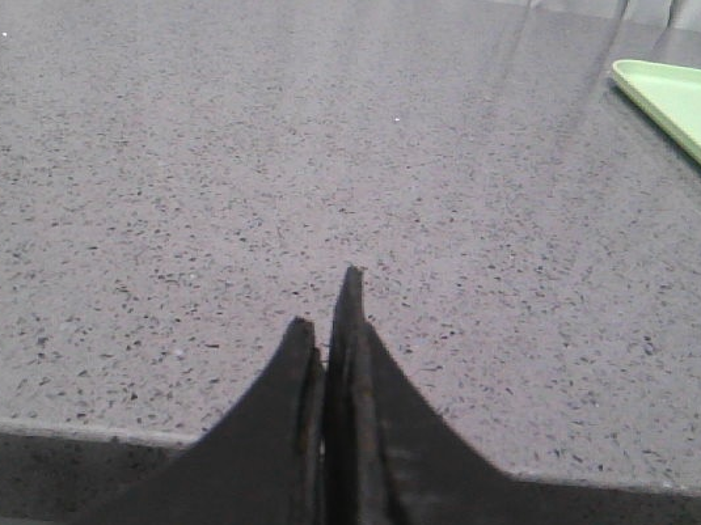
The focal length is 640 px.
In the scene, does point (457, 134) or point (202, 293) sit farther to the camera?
point (457, 134)

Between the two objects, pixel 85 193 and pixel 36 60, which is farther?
pixel 36 60

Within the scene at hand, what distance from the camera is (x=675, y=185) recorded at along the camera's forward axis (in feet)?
1.161

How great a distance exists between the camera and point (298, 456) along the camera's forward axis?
72 mm

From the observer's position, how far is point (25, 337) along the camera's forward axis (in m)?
0.191

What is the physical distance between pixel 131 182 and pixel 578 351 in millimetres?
189

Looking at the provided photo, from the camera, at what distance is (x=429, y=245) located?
266mm

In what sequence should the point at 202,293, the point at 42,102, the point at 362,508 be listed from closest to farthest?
the point at 362,508
the point at 202,293
the point at 42,102

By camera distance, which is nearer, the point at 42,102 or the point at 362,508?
the point at 362,508

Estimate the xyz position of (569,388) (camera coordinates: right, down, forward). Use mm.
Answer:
(69, 40, 210)

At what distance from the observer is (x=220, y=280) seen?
0.227m

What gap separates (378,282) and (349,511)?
16.0 cm

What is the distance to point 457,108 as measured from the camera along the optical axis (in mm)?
405

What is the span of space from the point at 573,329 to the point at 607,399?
0.033 meters

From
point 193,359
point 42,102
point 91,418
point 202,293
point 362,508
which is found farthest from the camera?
point 42,102

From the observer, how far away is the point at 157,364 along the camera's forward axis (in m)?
0.191

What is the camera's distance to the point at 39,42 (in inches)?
15.52

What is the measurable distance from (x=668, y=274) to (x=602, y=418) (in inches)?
4.08

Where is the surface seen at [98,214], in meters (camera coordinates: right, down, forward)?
(-0.098, -0.019, 0.249)

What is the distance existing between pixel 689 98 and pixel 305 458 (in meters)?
0.508

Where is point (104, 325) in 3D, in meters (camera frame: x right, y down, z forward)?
(-0.076, 0.019, 0.200)

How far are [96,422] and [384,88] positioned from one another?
1.005 feet

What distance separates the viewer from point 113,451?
0.170 m
